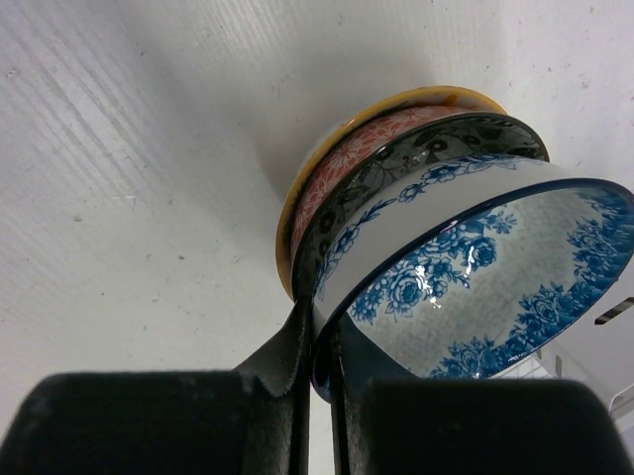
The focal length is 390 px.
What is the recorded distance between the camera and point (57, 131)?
0.15 meters

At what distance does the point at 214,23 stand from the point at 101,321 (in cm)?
15.9

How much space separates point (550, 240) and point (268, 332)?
174 millimetres

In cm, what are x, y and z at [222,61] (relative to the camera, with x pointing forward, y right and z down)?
(15.5, -4.1, -7.3)

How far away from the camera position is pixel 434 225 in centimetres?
9.7

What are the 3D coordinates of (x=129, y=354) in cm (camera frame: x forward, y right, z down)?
(22.6, -11.5, 6.5)

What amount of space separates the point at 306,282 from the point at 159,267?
9.7 cm

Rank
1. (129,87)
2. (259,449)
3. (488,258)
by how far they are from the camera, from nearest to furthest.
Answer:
(259,449)
(129,87)
(488,258)

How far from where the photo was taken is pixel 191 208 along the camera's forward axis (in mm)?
187

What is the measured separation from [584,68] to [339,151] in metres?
0.18

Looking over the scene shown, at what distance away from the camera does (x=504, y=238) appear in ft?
0.54

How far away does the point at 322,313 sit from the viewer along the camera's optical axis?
0.363 ft

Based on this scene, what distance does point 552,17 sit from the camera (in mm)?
196

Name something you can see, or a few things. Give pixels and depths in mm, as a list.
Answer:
- blue-flowered bowl (475, 287): 175 mm

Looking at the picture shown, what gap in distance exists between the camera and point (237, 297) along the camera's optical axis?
0.23 metres

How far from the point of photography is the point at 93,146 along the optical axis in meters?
0.16

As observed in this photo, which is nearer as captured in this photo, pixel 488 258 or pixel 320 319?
pixel 320 319

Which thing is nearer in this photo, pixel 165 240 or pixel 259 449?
pixel 259 449
